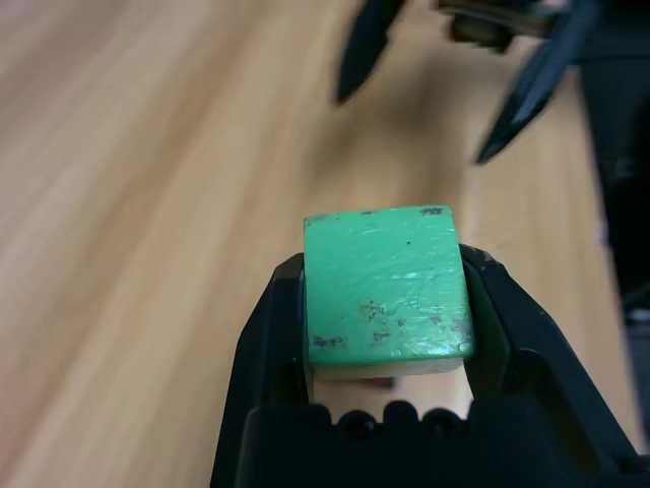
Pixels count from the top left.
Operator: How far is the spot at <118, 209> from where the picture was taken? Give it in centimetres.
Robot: 29.6 centimetres.
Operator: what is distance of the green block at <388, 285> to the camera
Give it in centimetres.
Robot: 10.6 centimetres.
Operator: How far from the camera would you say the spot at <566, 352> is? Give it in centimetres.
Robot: 7.8 centimetres.
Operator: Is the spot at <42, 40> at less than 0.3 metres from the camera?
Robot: No.
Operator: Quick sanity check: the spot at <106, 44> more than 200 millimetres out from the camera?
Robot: Yes.
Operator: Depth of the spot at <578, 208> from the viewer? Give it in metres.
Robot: 0.281 metres.
